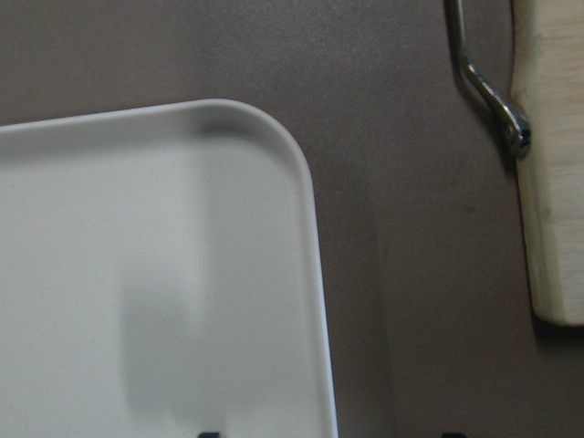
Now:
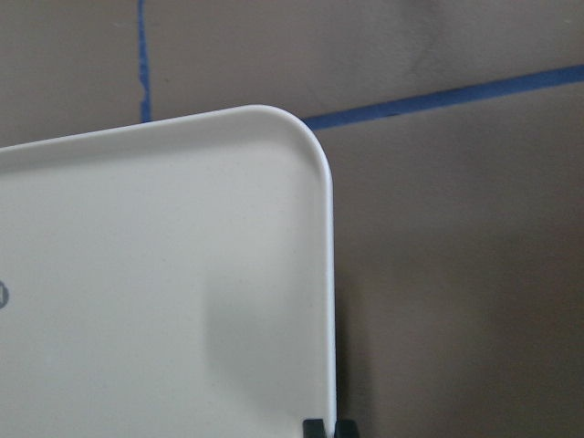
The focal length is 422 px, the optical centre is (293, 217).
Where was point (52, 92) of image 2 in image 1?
out of view
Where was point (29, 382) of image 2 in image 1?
out of view
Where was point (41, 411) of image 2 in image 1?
out of view
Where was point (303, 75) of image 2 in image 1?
out of view
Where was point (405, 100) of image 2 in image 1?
out of view
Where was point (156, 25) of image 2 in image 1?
out of view
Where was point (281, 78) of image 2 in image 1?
out of view
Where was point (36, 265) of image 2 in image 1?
out of view
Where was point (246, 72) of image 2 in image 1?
out of view
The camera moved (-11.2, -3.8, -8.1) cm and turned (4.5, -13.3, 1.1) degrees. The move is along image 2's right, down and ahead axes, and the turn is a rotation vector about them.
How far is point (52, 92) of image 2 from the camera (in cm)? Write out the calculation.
Same point in image 1: out of view, so can't triangulate
Depth by eye ≈ 36.8 cm
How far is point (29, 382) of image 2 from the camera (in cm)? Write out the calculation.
Same point in image 1: out of view, so can't triangulate
Depth by eye ≈ 24.0 cm
